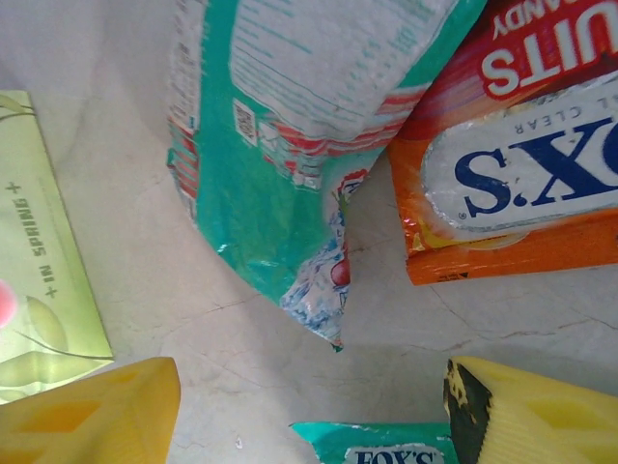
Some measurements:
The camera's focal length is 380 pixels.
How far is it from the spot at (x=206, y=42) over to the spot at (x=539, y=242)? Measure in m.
The distance is about 0.122 metres.
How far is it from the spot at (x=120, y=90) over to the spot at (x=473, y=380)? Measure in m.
The distance is about 0.227 metres.
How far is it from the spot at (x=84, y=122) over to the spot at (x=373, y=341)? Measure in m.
The distance is about 0.221 metres.
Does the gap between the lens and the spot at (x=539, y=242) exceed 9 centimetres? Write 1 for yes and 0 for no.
1
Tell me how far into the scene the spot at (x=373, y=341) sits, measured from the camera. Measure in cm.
It's about 16.8 centimetres away.
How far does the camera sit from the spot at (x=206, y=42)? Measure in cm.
I'd estimate 12.1 centimetres.
